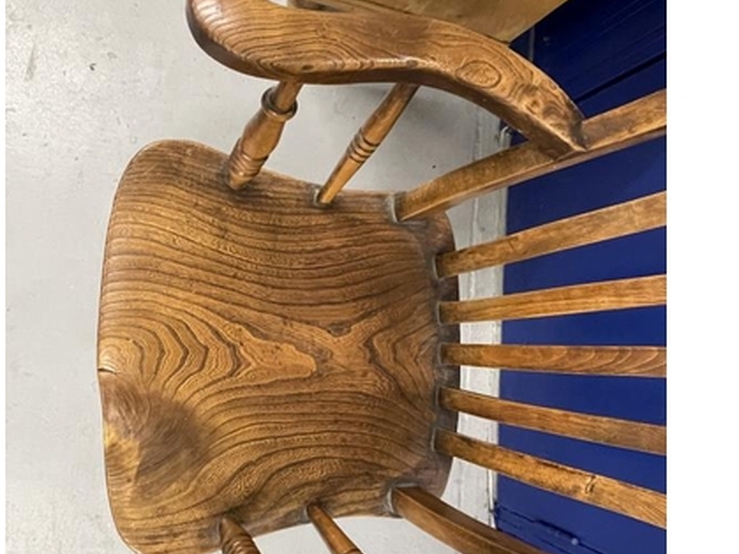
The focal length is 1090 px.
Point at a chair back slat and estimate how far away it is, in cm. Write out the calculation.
Location: (537, 161)
Endpoints: (395, 210), (664, 112)
Apparent size = sqrt((664 - 395)^2 + (210 - 112)^2) = 286 px
Actual size: about 29.1 cm
Depth = focal length * actual size / apparent size = 1090 * 29.1 / 286 = 110.9 cm
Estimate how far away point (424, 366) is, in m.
1.361
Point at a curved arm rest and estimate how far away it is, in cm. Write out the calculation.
Location: (374, 53)
Endpoints: (187, 4), (579, 113)
Apparent size = sqrt((579 - 187)^2 + (113 - 4)^2) = 407 px
Actual size: about 37.1 cm
Depth = focal length * actual size / apparent size = 1090 * 37.1 / 407 = 99.4 cm
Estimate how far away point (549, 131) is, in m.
1.033
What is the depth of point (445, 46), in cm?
100.3
